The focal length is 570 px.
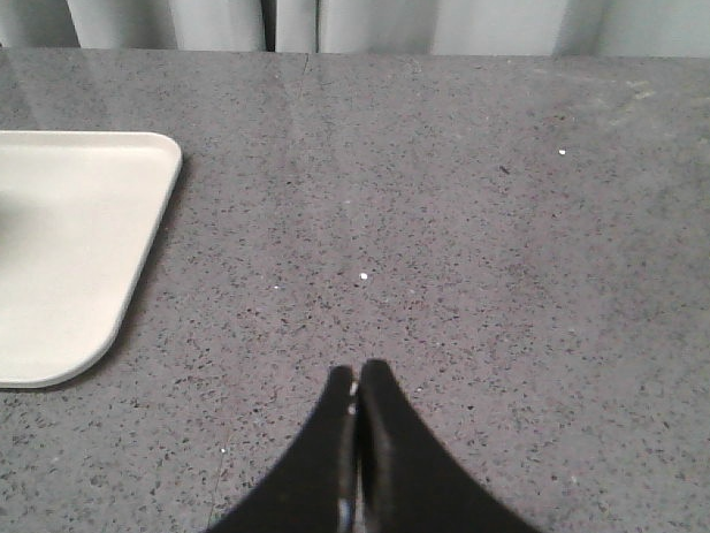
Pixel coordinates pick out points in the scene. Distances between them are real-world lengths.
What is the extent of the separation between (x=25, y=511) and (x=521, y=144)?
395 millimetres

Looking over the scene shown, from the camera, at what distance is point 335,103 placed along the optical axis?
1.614 ft

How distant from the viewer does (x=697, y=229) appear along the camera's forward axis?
37.8cm

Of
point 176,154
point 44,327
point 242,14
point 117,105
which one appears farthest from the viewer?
point 242,14

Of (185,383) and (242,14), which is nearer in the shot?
(185,383)

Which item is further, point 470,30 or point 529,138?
point 470,30

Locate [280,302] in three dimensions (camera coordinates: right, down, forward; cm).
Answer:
(-4.4, 2.1, 33.5)

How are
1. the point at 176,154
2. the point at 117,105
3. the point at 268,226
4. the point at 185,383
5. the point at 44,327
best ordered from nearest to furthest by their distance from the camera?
the point at 185,383 < the point at 44,327 < the point at 268,226 < the point at 176,154 < the point at 117,105

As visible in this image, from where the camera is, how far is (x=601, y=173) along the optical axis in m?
0.421

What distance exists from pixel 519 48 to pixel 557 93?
0.086 metres

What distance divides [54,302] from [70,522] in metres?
0.132

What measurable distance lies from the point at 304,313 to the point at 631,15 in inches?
17.70

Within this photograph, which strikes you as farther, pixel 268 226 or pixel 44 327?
pixel 268 226

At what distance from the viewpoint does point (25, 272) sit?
0.348m

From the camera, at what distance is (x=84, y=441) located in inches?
10.84

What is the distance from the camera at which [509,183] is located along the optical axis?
0.413m

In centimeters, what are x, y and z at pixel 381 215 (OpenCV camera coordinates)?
(1.8, -3.5, 38.9)

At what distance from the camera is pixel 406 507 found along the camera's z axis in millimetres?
67

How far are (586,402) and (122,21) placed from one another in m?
0.540

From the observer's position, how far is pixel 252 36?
557 millimetres

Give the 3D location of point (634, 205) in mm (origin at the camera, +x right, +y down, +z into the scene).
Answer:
(194, -42, 395)

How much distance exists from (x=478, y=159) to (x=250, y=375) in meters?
0.244

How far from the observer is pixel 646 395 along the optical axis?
29.1 cm
